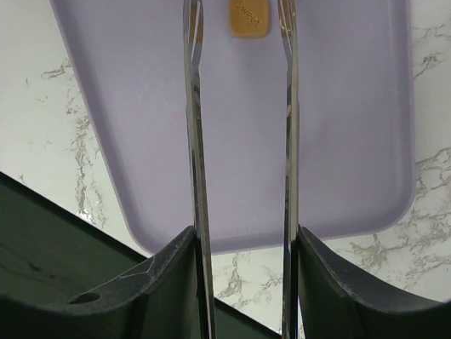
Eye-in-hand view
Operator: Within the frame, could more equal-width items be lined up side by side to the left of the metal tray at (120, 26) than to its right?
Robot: no
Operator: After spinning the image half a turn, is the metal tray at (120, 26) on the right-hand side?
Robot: yes
